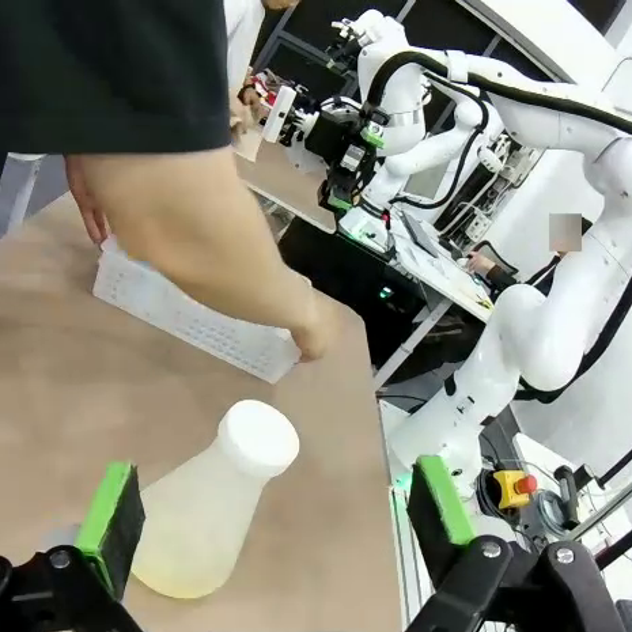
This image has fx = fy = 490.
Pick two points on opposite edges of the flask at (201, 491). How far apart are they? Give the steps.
True size ≈ 6.7 cm
Edge pixels: (168, 473), (251, 520)
Size in pixels = √((251 − 168)² + (520 − 473)²) = 95 px
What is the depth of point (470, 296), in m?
2.047
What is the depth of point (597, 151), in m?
0.591
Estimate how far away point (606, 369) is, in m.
2.551
